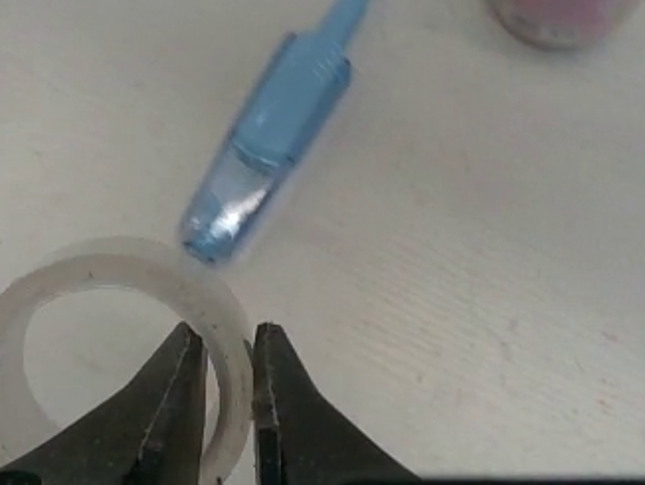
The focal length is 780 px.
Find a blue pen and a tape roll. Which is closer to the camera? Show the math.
Blue pen: at (305, 82), depth: about 26.1 cm
Tape roll: at (186, 293), depth: about 15.0 cm
Compare the depths: 15.0 < 26.1
Closer: tape roll
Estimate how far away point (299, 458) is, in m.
0.083
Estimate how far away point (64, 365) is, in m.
0.265
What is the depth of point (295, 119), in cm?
25.9
